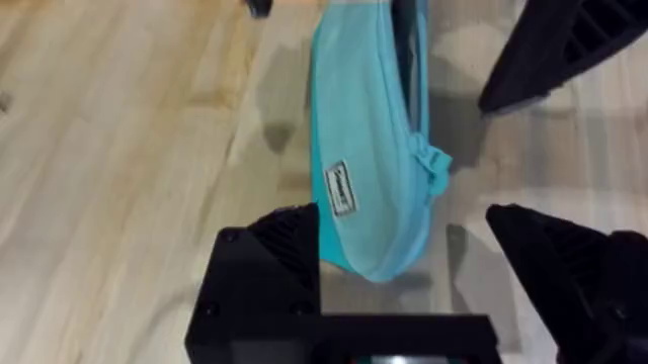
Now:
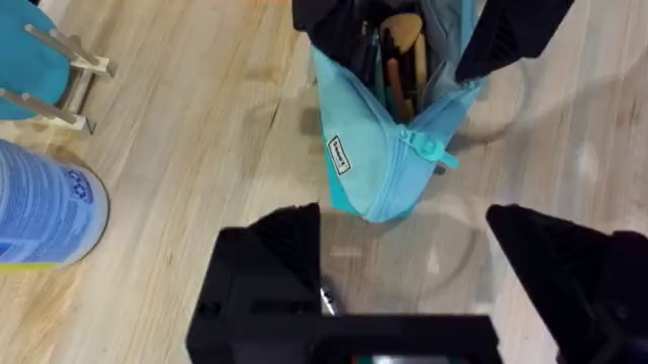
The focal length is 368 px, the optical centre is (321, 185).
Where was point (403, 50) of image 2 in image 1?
hidden
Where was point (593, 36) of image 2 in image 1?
hidden
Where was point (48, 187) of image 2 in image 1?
out of view
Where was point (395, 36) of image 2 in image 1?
hidden
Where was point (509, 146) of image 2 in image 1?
[523, 164]
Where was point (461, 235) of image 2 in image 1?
[488, 281]
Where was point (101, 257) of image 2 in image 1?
out of view
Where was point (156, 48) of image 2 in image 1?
[70, 74]
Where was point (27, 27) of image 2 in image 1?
out of view
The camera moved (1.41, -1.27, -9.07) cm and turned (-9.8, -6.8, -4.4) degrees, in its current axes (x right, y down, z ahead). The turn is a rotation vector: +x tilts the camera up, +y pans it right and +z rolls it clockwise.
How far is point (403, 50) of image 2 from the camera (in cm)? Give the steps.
Same point in image 1: hidden, so can't triangulate
Depth ≈ 34.8 cm
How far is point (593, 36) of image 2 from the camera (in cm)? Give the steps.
Same point in image 1: hidden, so can't triangulate
Depth ≈ 37.0 cm
